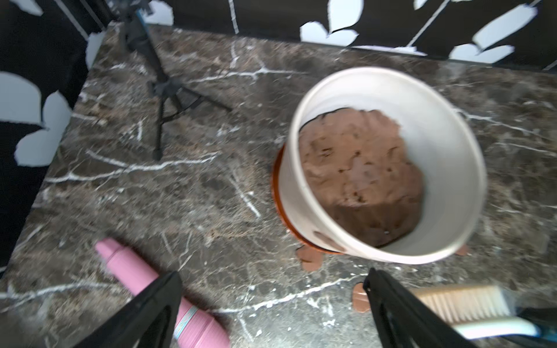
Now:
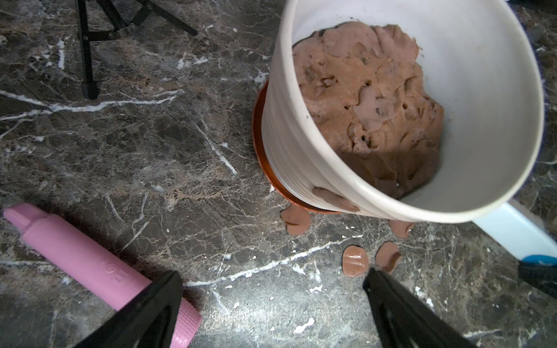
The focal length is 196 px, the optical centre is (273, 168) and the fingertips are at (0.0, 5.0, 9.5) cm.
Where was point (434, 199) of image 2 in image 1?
[412, 245]
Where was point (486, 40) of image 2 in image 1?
[442, 127]
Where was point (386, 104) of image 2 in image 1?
[372, 169]
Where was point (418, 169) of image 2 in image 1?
[403, 220]
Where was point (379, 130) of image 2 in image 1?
[367, 189]
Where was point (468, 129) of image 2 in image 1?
[440, 189]
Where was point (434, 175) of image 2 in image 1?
[416, 225]
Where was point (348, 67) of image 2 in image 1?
[342, 141]
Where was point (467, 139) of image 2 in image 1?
[440, 197]
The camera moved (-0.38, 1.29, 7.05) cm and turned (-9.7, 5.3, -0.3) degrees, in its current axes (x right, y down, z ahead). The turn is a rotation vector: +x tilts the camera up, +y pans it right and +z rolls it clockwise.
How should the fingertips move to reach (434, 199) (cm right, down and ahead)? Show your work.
Match in image 1: (412, 245)
Lens distortion: small
Without the rotation = (412, 245) rotated by (9.7, -5.3, 0.3) degrees = (380, 206)
Shift in x = 380 - 434 = -54 px
Pixels from centre = 380 - 273 = 107 px
Depth = (focal length · move right - pixels from centre · move ahead) / shift = (196 · (-0.38) - 107 · 7.05) / (-54) = (-74.48 - 754.35) / (-54) = -828.83 / (-54) = 15.3 cm
Right of the camera = (x - centre x) · depth / focal length = (434 - 273) · 15.3 / 196 = 12.6 cm
Down from the camera = (y - centre y) · depth / focal length = (199 - 168) · 15.3 / 196 = 2.4 cm
Offset = (right, down, depth) - fingertips = (12.6, 2.4, 15.3) - (0.0, 5.0, 9.5) = (12.6, -2.6, 5.8) cm
Would the fingertips close on that exact spot? no
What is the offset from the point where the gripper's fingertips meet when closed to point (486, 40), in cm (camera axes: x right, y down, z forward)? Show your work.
Match in image 1: (442, 127)
Lens distortion: small
Without the rotation = (442, 127) rotated by (9.7, -5.3, 0.3) degrees = (420, 96)
Shift in x = 420 - 486 = -66 px
Pixels from centre = 420 - 273 = 147 px
Depth = (focal length · move right - pixels from centre · move ahead) / shift = (196 · (-0.38) - 147 · 7.05) / (-66) = (-74.48 - 1036.35) / (-66) = -1110.83 / (-66) = 16.8 cm
Right of the camera ≈ 18.4 cm
Down from the camera ≈ -10.3 cm
Offset = (right, down, depth) - fingertips = (18.4, -10.3, 16.8) - (0.0, 5.0, 9.5) = (18.4, -15.3, 7.3) cm
Would the fingertips close on that exact spot? no
